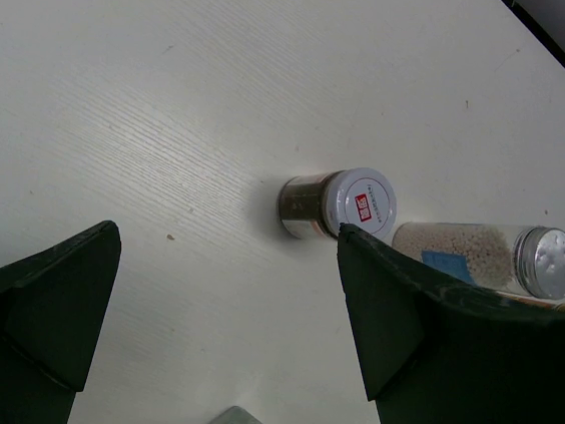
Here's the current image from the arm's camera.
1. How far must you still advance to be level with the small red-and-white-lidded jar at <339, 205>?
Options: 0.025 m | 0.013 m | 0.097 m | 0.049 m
0.097 m
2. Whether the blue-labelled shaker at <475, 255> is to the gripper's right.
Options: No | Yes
Yes
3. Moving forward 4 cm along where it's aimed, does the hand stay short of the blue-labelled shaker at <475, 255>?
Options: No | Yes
Yes
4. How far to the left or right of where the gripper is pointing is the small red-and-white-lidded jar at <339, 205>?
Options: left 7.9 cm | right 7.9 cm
right 7.9 cm
